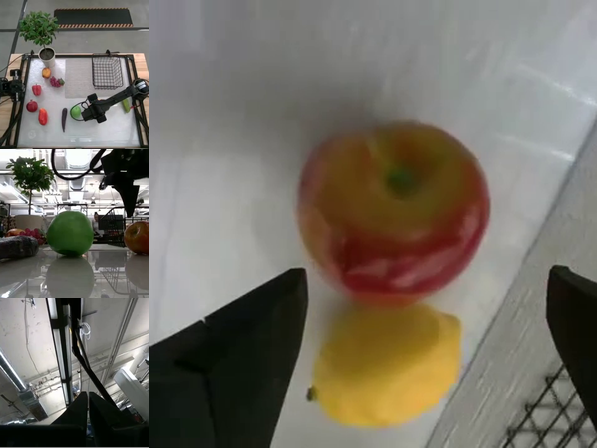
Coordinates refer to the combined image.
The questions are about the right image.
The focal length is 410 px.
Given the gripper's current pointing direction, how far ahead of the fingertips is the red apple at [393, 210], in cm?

1.7 cm

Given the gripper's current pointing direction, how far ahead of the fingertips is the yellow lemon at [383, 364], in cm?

3.8 cm

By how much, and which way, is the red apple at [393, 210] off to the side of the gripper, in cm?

1.2 cm to the left

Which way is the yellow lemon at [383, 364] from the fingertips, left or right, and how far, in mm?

16 mm to the left

